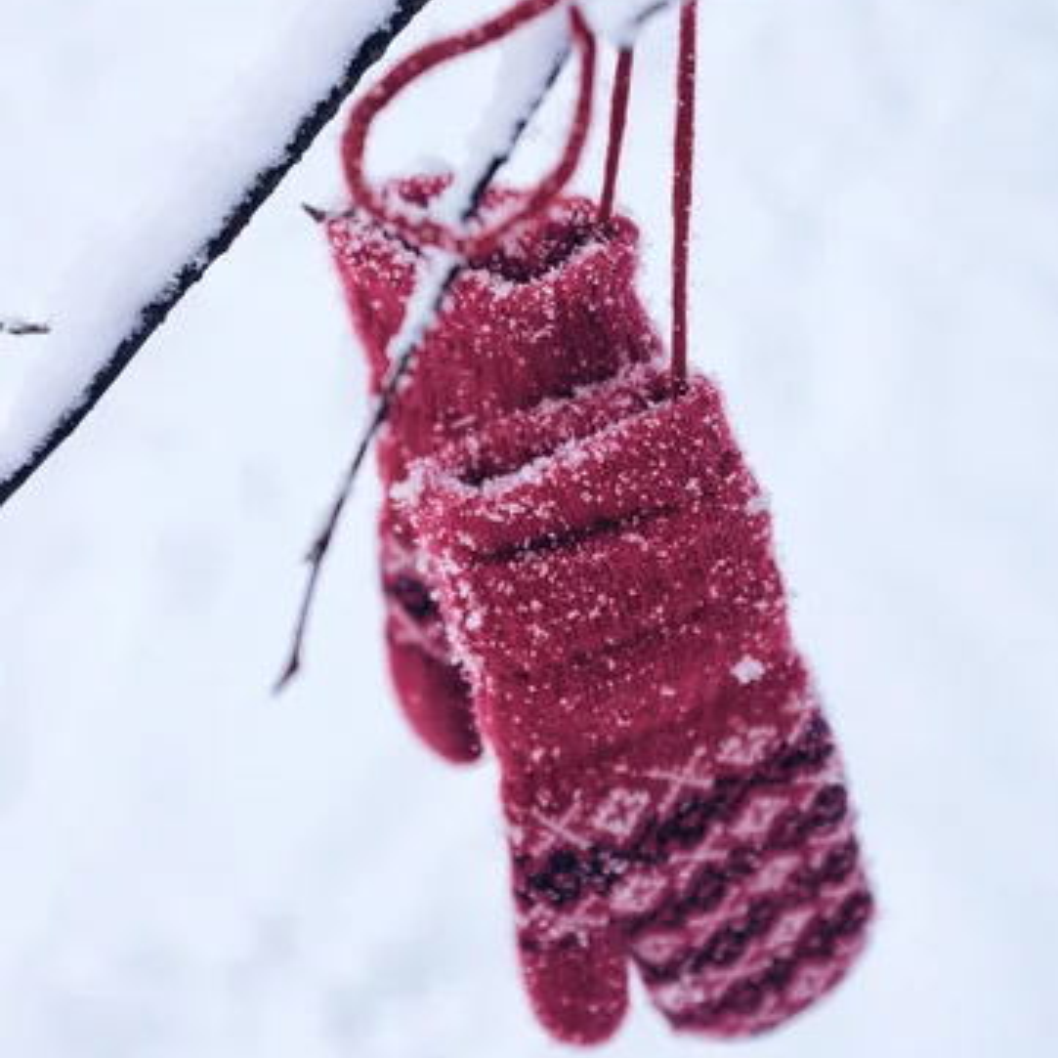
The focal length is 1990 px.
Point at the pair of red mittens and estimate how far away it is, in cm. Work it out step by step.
Pixel: (608, 640)
Endpoints: (426, 183), (742, 1033)
Size in pixels = √((742 - 426)² + (1033 - 183)²) = 907 px
True size ≈ 32.1 cm
Depth = focal length × true size / size in pixels = 1990 × 32.1 / 907 = 70.4 cm
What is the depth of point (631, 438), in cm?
66.3
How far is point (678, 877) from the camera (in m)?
0.79
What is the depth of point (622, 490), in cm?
66.7
